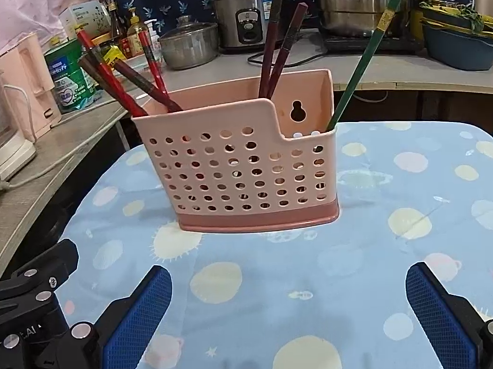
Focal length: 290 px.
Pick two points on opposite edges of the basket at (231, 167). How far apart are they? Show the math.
Physical size ≈ 15.8 cm
Edges: (230, 81), (248, 231)
Size in the image = √((248 - 230)² + (231 - 81)²) = 151 px
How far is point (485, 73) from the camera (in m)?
0.59
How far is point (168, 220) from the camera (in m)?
0.34
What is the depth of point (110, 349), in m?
0.06
